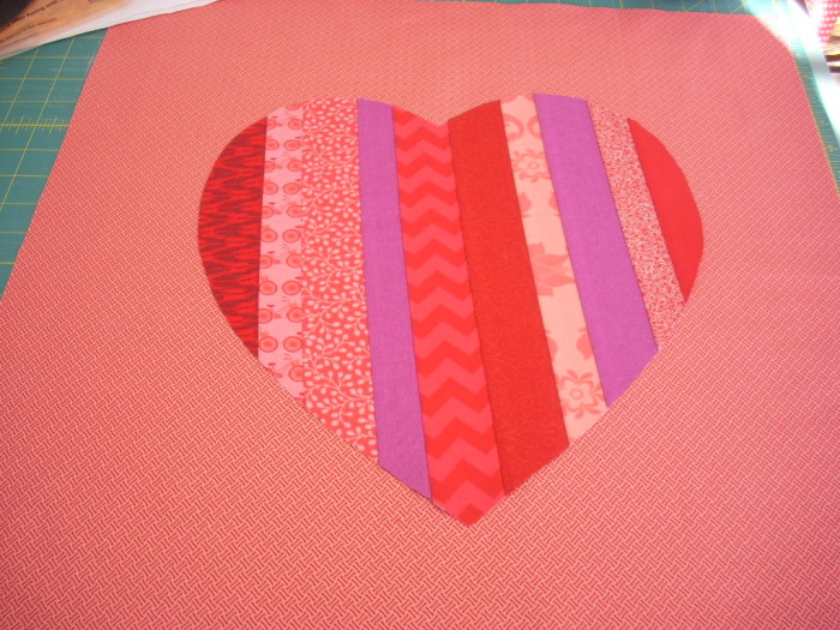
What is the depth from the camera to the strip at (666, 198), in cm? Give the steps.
Opposite edges: (631, 118), (688, 298)
True size across the view: about 12.3 cm
Size in the image = sqrt((688 - 631)^2 + (298 - 118)^2) = 189 px
Focal length: about 900 px
Depth = focal length * true size / size in the image = 900 * 12.3 / 189 = 58.6 cm
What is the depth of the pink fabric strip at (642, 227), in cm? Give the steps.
Opposite edges: (598, 107), (668, 337)
True size across the view: about 15.5 cm
Size in the image = sqrt((668 - 598)^2 + (337 - 107)^2) = 240 px
Depth = focal length * true size / size in the image = 900 * 15.5 / 240 = 58.1 cm
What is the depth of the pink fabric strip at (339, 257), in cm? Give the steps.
Opposite edges: (321, 101), (342, 437)
True size across the view: about 21.2 cm
Size in the image = sqrt((342 - 321)^2 + (437 - 101)^2) = 337 px
Depth = focal length * true size / size in the image = 900 * 21.2 / 337 = 56.6 cm
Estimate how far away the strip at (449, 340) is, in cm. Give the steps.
Opposite edges: (409, 112), (472, 523)
True size across the view: about 25.5 cm
Size in the image = sqrt((472 - 409)^2 + (523 - 112)^2) = 416 px
Depth = focal length * true size / size in the image = 900 * 25.5 / 416 = 55.2 cm
